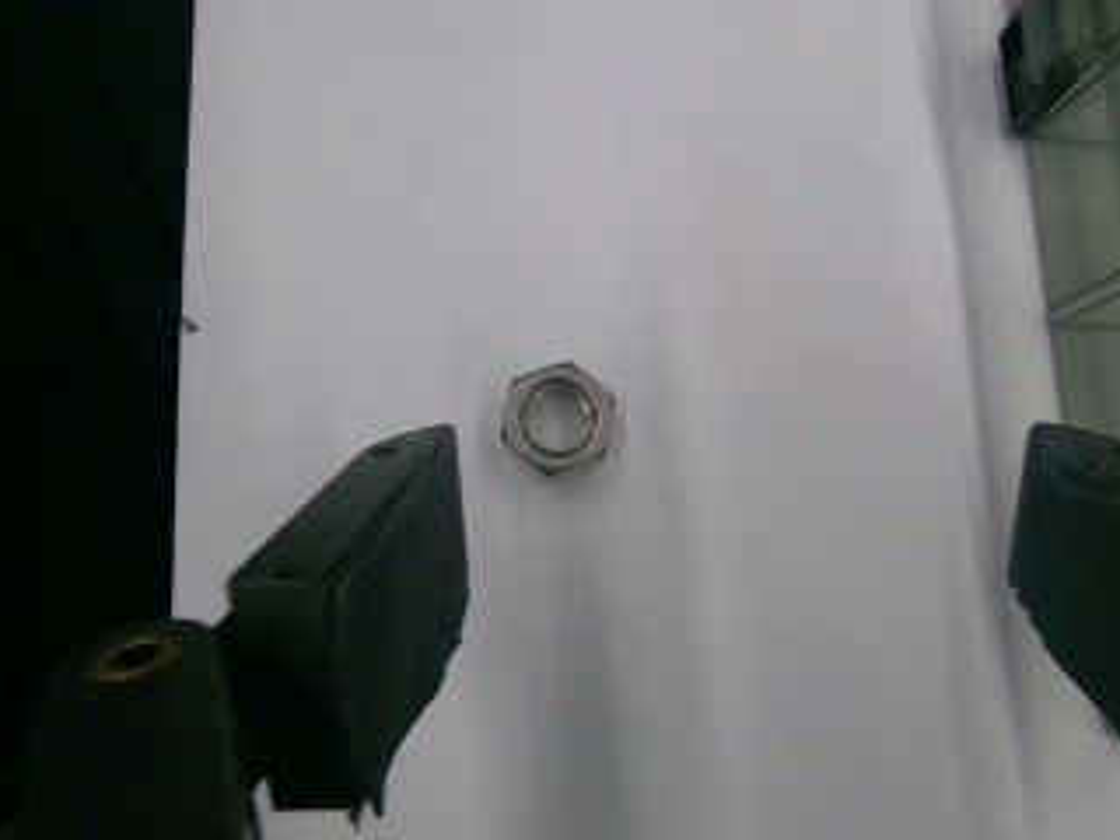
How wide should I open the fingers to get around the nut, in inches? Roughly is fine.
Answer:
approx. 1 inch
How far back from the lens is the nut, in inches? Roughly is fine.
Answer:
approx. 6 inches
